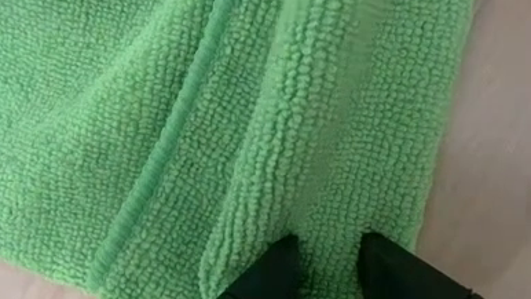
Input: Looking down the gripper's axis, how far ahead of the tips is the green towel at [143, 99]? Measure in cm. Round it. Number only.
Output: 2
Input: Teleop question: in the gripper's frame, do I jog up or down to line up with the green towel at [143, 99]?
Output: up
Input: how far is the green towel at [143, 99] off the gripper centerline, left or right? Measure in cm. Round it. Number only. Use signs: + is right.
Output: -5
